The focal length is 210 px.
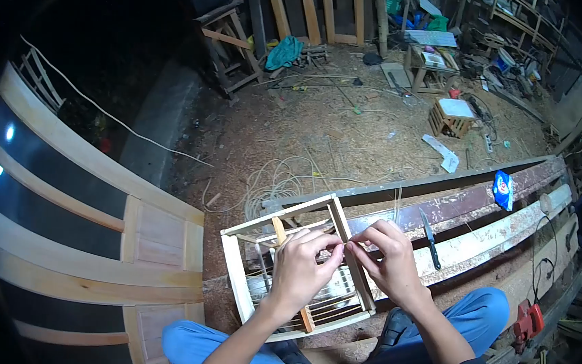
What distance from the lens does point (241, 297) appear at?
1.030 feet

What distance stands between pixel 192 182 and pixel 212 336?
1441 mm

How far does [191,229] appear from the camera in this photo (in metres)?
1.238

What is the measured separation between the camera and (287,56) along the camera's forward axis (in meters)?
1.795

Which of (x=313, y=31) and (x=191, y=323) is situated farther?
(x=313, y=31)

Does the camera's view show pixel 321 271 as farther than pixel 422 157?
No

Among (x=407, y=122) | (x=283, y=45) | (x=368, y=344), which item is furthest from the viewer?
(x=283, y=45)

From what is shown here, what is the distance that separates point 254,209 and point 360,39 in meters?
2.095

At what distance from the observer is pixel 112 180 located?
727 millimetres

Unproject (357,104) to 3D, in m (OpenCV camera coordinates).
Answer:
(0.537, -0.638, 1.560)

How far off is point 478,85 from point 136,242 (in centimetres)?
306.6

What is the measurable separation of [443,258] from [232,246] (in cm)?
66.2

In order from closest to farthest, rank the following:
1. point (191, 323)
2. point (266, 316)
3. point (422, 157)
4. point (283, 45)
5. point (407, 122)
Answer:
point (266, 316) < point (191, 323) < point (422, 157) < point (407, 122) < point (283, 45)

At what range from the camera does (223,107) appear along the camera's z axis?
187.7cm

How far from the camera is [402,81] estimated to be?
157.8 centimetres

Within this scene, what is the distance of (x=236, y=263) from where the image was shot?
1.137ft

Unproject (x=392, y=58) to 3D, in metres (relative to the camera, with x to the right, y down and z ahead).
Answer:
(1.015, -1.267, 1.674)

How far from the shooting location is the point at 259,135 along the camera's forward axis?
163.0 cm

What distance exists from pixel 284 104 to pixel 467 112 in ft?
4.968

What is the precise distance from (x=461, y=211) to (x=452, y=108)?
0.969 metres

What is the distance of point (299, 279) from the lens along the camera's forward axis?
24.8 cm

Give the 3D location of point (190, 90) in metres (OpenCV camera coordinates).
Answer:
(-1.267, -1.137, 2.210)

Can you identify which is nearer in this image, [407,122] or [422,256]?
[422,256]
